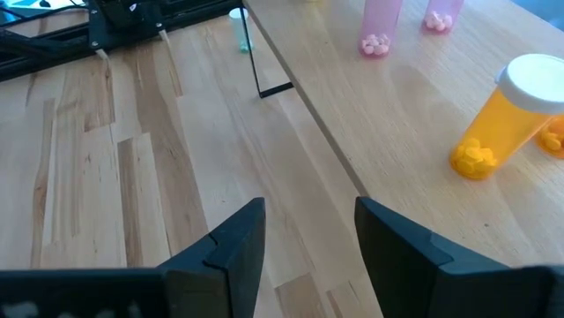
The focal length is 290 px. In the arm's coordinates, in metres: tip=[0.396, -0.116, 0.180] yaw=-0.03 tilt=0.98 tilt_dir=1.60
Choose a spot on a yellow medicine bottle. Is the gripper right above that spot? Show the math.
Yellow medicine bottle: pixel (525, 101)
Going straight down, the gripper lands at: (317, 298)
Error right in the image ≈ 0.079 m
Error up in the image ≈ 0.030 m
Image right, in the arm's axes = (cos(yaw), sin(yaw)) = (cos(-0.03), sin(-0.03)) = (1.000, -0.030)
Image up, in the arm's axes = (-sin(yaw), cos(yaw)) = (0.030, 1.000)
Move = error right · image right + error up · image up = 0.079 · (1.000, -0.030) + 0.030 · (0.030, 1.000) = (0.080, 0.028) m
Target = tip + move = (0.396, -0.116) + (0.080, 0.028) = (0.476, -0.088) m
Length of the move = √(0.080² + 0.028²) = 0.085 m
Lined up (within 0.02 m)? 0.085 ≥ 0.02, so no
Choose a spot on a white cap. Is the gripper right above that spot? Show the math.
White cap: pixel (530, 80)
Going straight down, the gripper lands at: (317, 298)
Error right in the image ≈ 0.082 m
Error up in the image ≈ 0.037 m
Image right, in the arm's axes = (cos(yaw), sin(yaw)) = (cos(-0.03), sin(-0.03)) = (1.000, -0.030)
Image up, in the arm's axes = (-sin(yaw), cos(yaw)) = (0.030, 1.000)
Move = error right · image right + error up · image up = 0.082 · (1.000, -0.030) + 0.037 · (0.030, 1.000) = (0.083, 0.035) m
Target = tip + move = (0.396, -0.116) + (0.083, 0.035) = (0.479, -0.081) m
Length of the move = √(0.083² + 0.035²) = 0.090 m
Lined up (within 0.02 m)? 0.090 ≥ 0.02, so no
